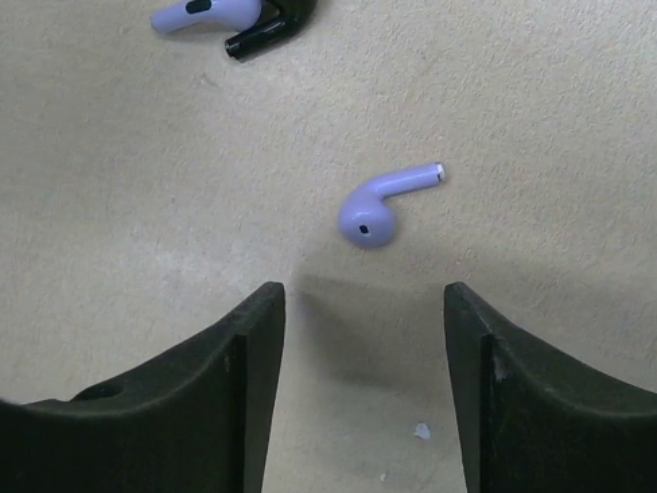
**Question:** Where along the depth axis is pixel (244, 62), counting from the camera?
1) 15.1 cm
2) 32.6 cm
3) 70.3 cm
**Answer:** 1) 15.1 cm

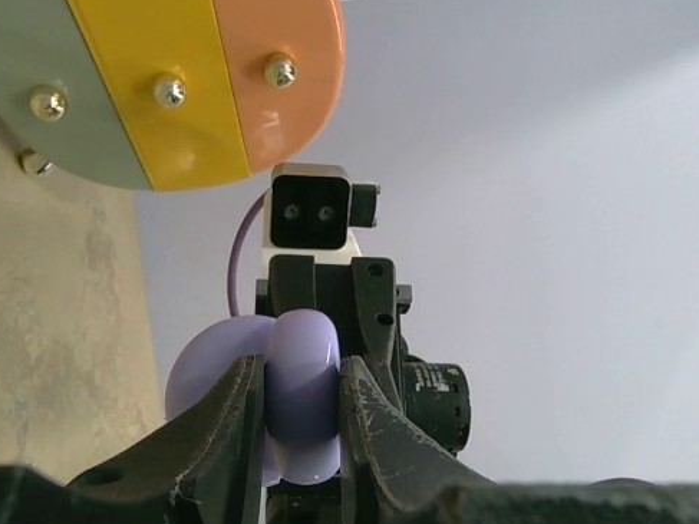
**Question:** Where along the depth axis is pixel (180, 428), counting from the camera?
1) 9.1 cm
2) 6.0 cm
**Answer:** 1) 9.1 cm

